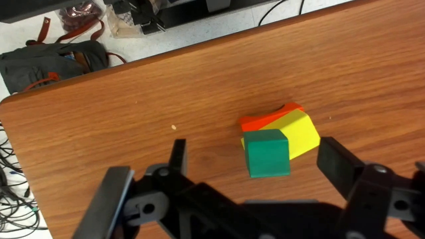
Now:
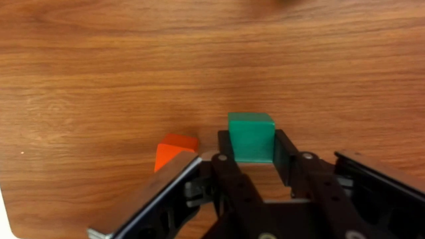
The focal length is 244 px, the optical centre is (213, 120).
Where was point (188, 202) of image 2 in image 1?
on the gripper
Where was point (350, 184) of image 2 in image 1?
on the gripper
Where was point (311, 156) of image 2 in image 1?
on the gripper
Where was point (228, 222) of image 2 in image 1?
on the gripper
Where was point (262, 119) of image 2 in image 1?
moved
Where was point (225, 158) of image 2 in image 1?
on the gripper
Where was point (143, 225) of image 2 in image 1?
on the gripper
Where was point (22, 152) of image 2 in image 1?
out of view
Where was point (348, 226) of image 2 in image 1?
on the gripper
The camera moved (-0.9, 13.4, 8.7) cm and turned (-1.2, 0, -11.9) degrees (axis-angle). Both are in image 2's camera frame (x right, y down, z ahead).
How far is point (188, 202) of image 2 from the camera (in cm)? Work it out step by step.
Same point in image 1: it moves with the camera, so can't triangulate
Estimated depth ≈ 11.8 cm
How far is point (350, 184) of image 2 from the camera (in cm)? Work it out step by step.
Same point in image 1: it moves with the camera, so can't triangulate
Estimated depth ≈ 11.6 cm
